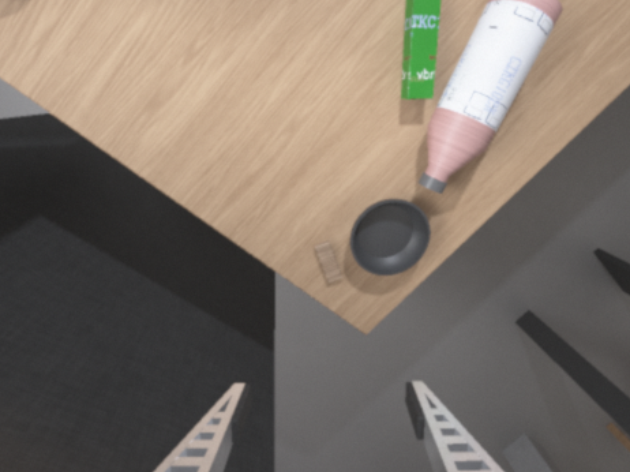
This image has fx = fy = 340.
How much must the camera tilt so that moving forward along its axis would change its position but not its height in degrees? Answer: 65 deg
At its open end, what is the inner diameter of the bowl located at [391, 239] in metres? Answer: 0.09 metres
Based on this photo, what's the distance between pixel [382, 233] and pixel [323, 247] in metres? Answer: 0.08 metres
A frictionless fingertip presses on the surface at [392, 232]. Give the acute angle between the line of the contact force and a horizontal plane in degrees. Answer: 90 deg
